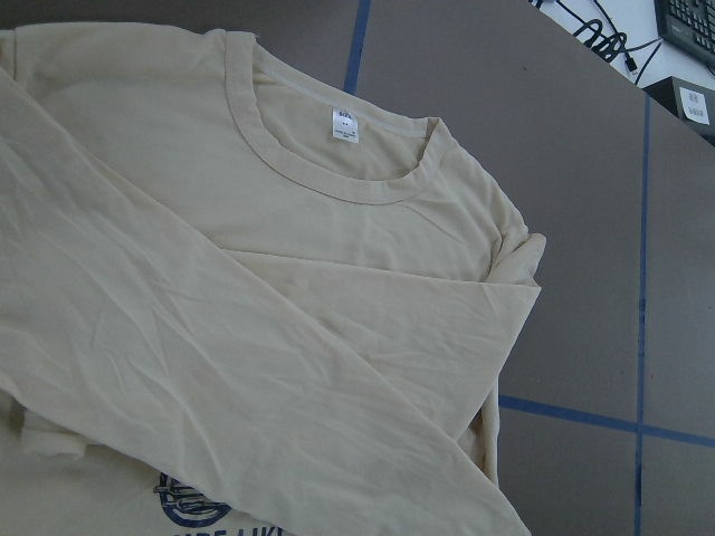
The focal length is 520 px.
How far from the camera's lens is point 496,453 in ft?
1.399

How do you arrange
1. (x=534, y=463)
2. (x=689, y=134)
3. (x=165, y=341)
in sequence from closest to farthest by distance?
1. (x=165, y=341)
2. (x=534, y=463)
3. (x=689, y=134)

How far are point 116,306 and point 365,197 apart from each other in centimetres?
18.8

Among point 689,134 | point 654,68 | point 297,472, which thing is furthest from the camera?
point 654,68

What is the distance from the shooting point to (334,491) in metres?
0.334

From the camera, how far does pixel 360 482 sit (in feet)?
1.131

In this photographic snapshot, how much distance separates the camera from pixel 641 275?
0.578 metres

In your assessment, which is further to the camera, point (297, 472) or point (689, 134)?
point (689, 134)

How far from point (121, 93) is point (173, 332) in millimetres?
143

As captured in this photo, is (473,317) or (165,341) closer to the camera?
(165,341)

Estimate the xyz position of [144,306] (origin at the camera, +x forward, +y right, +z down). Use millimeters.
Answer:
(292, -120, 20)

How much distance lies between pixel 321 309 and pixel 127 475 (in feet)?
0.491

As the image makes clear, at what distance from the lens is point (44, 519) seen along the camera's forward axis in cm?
25.3

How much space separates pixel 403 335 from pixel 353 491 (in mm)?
114

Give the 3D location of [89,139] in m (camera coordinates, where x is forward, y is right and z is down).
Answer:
(0.290, -0.150, -0.074)

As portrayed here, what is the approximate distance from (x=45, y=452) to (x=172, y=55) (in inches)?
9.34

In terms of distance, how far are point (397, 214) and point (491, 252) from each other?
10.4 centimetres

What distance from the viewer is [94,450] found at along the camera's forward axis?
0.269 metres

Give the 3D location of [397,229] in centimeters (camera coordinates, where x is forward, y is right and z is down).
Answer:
(40.0, 3.0, -3.2)

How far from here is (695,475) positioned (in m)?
0.581

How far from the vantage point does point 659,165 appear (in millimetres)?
634

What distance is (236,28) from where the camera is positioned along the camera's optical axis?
1.145ft

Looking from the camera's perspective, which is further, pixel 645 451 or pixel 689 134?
pixel 689 134
